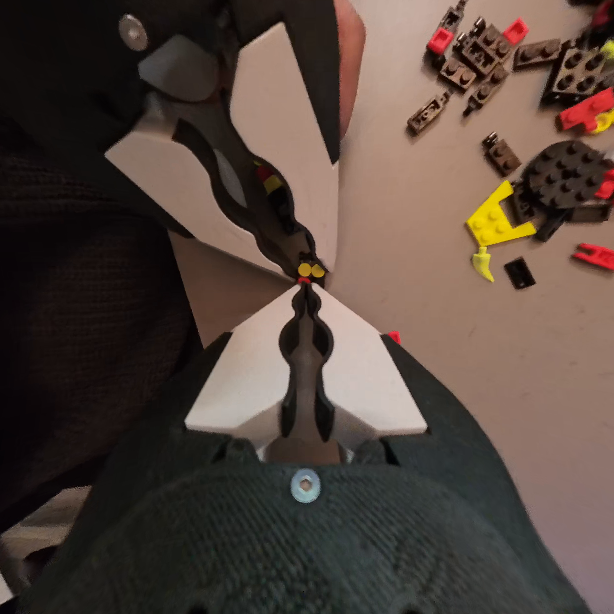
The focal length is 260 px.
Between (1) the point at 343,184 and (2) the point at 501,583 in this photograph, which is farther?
(1) the point at 343,184

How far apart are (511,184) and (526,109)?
0.034 meters

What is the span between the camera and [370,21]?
13.0 cm

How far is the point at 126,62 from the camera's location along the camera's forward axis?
65mm

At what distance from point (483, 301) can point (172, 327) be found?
7.70 inches

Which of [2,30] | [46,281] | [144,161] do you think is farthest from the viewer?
[46,281]

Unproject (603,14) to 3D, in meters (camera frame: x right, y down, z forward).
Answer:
(0.128, -0.126, 0.111)

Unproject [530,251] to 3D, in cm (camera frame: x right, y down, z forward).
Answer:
(12.0, -3.0, 13.8)

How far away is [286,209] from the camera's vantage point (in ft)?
0.490

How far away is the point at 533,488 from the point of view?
0.166 m

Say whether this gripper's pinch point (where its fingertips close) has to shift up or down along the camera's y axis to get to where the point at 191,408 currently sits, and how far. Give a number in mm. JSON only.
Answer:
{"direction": "down", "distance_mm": 41}

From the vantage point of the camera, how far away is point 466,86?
0.126m

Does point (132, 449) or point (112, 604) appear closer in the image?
point (112, 604)

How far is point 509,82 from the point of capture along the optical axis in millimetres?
125

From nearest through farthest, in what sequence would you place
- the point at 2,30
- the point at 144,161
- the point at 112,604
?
the point at 112,604 < the point at 2,30 < the point at 144,161

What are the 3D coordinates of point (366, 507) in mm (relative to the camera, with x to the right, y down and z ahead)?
(11, 36, 47)

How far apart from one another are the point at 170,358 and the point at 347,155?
169mm

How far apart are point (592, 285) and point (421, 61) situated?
0.146 metres

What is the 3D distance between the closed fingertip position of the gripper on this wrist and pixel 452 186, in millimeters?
95

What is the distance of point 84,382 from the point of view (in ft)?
0.503

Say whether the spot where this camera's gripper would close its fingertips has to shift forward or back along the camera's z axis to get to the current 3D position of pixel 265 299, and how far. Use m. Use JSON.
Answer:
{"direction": "forward", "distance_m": 0.021}

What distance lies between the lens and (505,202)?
0.135 meters

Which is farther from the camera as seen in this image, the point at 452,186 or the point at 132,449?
the point at 452,186

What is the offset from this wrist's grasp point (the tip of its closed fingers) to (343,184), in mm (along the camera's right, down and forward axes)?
(21, -56, -4)

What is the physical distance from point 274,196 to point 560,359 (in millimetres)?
188

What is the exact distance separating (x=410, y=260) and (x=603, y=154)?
0.097 metres

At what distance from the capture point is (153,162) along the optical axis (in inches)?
3.45
